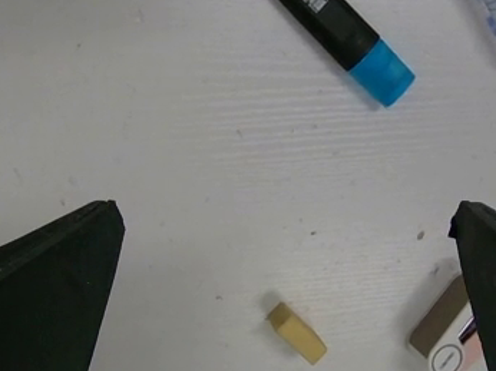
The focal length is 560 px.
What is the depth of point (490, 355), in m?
0.125
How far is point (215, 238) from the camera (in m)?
0.313
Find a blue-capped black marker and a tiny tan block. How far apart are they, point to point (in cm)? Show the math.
Blue-capped black marker: pixel (334, 23), depth ≈ 30.2 cm
Tiny tan block: pixel (296, 331), depth ≈ 31.2 cm
Gap across the image ≈ 17.0 cm
Depth gap = 31.2 - 30.2 = 1.0 cm
Distance = √(gap across the image² + depth gap²) = √(17.0² + 1.0²) = 17.0 cm
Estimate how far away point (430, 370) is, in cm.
36.5
